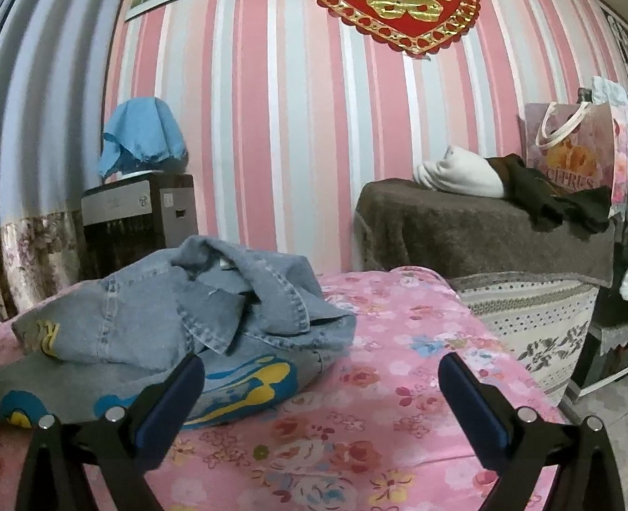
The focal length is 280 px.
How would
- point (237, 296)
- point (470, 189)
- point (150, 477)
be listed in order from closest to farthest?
point (150, 477), point (237, 296), point (470, 189)

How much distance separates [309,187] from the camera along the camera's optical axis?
103.7 centimetres

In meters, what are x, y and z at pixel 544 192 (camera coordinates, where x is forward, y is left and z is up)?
(0.504, -0.547, 0.160)

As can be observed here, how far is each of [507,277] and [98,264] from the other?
128.2 cm

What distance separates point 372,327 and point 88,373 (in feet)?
1.120

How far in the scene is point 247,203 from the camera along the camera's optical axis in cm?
106.8

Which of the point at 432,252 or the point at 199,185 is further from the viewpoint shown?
the point at 199,185

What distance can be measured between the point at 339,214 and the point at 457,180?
471mm

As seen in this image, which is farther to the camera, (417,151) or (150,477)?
(417,151)

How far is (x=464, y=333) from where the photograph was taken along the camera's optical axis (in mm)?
314

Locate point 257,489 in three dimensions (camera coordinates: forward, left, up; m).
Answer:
(0.139, 0.039, -0.154)

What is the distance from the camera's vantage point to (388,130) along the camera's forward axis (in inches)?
37.94

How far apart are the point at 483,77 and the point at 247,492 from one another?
1382 millimetres

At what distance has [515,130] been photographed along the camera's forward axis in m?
0.902

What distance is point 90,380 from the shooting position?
0.605 ft

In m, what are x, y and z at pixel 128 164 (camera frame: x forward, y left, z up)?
(0.867, 0.695, 0.349)

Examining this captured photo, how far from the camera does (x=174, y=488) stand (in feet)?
0.433

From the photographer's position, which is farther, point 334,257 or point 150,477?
point 334,257

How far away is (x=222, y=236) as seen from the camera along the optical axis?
1.110 m

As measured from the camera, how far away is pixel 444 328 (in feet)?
1.107

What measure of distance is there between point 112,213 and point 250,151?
1.818 ft

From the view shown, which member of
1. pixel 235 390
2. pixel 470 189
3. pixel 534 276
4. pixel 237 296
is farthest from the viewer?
pixel 470 189

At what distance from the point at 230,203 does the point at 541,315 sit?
44.43 inches
